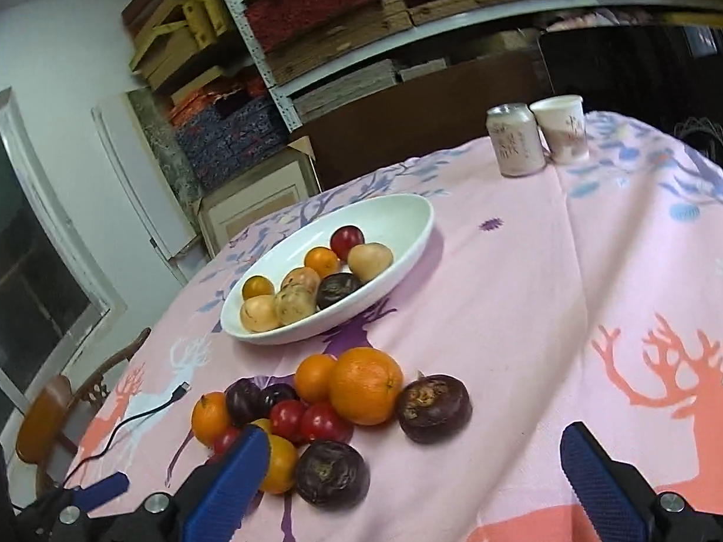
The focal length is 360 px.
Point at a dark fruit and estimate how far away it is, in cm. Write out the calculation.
Position in the image: (431, 407)
Opposite edges: (399, 421), (468, 394)
Size in pixels = sqrt((468 - 399)^2 + (421 - 394)^2) = 74 px
Real size: about 4.1 cm
Depth = focal length * real size / size in pixels = 360 * 4.1 / 74 = 19.9 cm
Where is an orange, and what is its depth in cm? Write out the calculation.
Position in the image: (366, 381)
Opposite edges: (351, 422), (378, 350)
Size in pixels = sqrt((378 - 351)^2 + (422 - 350)^2) = 77 px
Real size: about 4.5 cm
Depth = focal length * real size / size in pixels = 360 * 4.5 / 77 = 21.0 cm
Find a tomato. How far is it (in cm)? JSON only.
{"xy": [320, 421], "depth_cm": 20.7}
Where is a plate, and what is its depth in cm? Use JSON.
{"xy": [399, 222], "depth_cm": 40.4}
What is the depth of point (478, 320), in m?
0.258
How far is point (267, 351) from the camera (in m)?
0.329
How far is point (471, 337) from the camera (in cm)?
24.8
